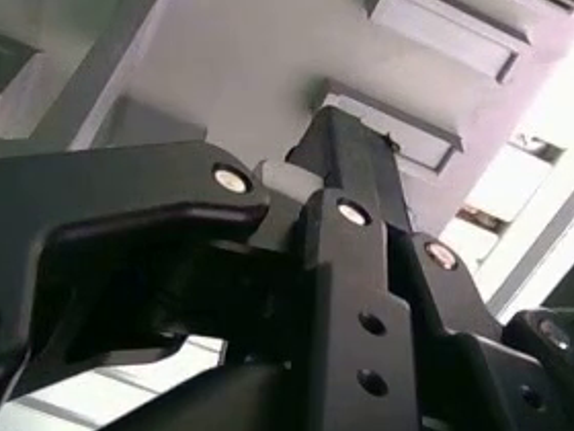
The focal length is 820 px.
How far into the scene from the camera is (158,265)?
0.11m

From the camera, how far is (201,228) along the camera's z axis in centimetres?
11.2

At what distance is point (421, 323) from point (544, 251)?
0.26 meters

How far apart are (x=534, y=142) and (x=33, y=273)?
0.28 metres

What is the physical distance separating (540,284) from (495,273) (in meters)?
0.02

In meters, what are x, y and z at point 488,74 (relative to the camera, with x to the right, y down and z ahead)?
(0.073, -0.051, 0.294)

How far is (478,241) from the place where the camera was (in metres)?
0.35

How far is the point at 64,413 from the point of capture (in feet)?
1.39

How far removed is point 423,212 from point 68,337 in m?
0.25

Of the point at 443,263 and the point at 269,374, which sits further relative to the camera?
the point at 443,263

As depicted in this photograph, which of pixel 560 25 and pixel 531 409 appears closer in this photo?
pixel 531 409

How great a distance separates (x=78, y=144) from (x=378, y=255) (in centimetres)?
11.6

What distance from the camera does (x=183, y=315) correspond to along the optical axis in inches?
4.66

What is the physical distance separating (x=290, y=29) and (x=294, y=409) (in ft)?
0.76

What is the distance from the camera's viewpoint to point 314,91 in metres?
0.31

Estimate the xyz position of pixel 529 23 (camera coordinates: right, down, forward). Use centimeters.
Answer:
(8.8, -6.9, 29.1)

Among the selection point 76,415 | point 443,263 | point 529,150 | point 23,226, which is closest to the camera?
point 23,226

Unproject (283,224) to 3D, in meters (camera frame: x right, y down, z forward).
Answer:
(0.000, 0.001, 0.127)

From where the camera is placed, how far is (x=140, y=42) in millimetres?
283

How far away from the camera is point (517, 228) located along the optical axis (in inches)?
13.81

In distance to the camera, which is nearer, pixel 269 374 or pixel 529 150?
pixel 269 374

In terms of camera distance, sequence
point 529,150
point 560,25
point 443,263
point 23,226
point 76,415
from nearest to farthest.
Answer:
point 23,226 < point 443,263 < point 560,25 < point 529,150 < point 76,415

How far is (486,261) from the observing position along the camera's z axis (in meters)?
0.36
